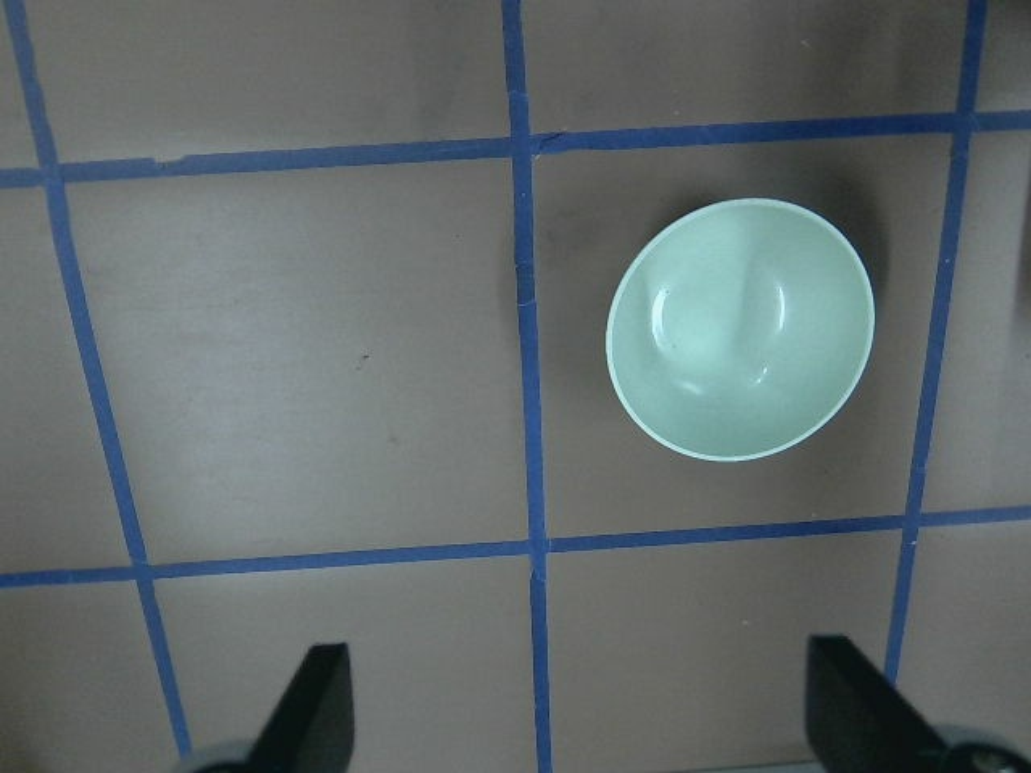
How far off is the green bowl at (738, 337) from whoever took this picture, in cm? 42.2 centimeters.
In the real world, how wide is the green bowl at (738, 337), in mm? 132 millimeters.
